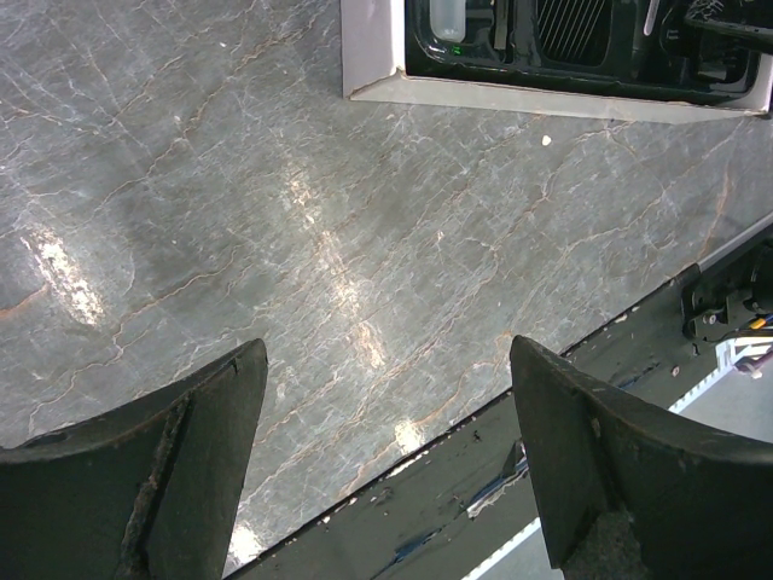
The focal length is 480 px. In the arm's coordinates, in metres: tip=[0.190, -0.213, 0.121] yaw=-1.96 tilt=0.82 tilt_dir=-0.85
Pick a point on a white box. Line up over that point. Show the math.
White box: at (371, 23)
Going straight down, the gripper lands at: (296, 294)
Gap right in the image ≈ 0.024 m
Gap up in the image ≈ 0.122 m
Image right, in the arm's axes = (cos(yaw), sin(yaw)) = (cos(-1.96), sin(-1.96)) = (-0.379, -0.925)
Image up, in the arm's axes = (-sin(yaw), cos(yaw)) = (0.925, -0.379)
Move = gap right × image right + gap up × image up = 0.024 × (-0.379, -0.925) + 0.122 × (0.925, -0.379) = (0.104, -0.068) m
Target = tip + move = (0.190, -0.213) + (0.104, -0.068) = (0.294, -0.281) m
Length of the move = √(0.104² + (-0.068)²) = 0.124 m
Lined up before the move (within 0.02 m)? 0.124 ≥ 0.02, so no
